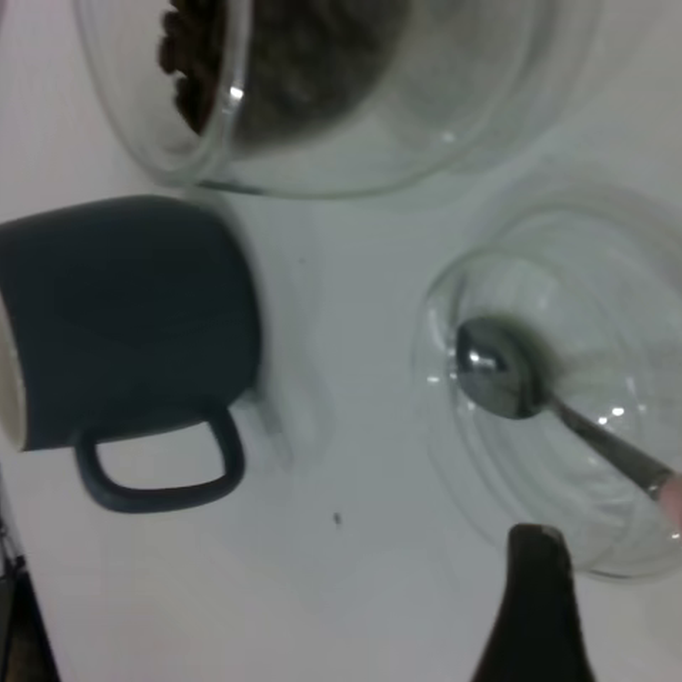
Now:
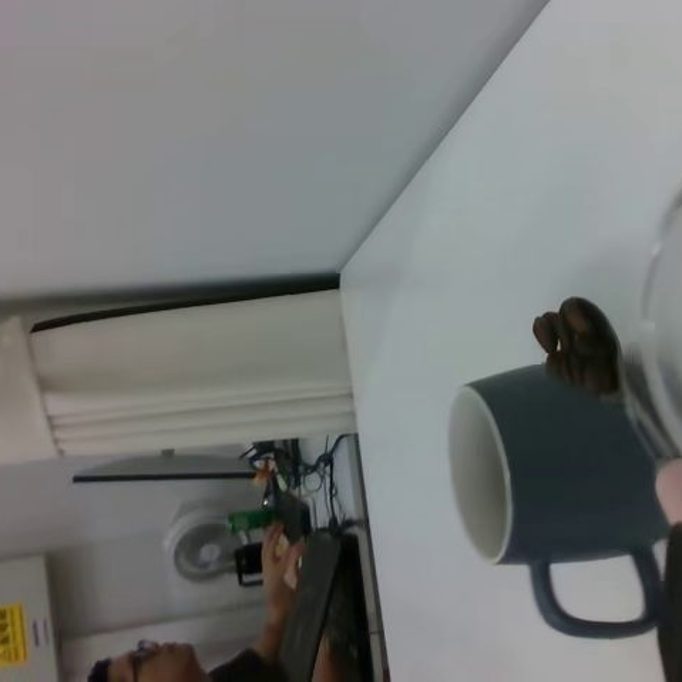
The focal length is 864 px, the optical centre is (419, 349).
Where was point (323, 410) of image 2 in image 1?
out of view
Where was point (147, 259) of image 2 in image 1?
out of view
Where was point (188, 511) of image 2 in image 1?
out of view
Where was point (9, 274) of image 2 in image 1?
out of view
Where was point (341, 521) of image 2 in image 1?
[14, 561]
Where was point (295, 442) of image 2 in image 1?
out of view
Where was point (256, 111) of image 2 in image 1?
out of view
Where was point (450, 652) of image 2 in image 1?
[109, 644]
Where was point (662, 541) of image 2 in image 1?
[241, 402]
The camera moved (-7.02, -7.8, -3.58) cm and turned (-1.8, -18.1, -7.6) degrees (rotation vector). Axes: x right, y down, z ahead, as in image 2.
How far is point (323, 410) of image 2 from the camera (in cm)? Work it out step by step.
In image 1: out of view, so can't triangulate
Estimated depth ≈ 100.9 cm
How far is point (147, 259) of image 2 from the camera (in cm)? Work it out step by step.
In image 1: out of view, so can't triangulate
Estimated depth ≈ 87.6 cm
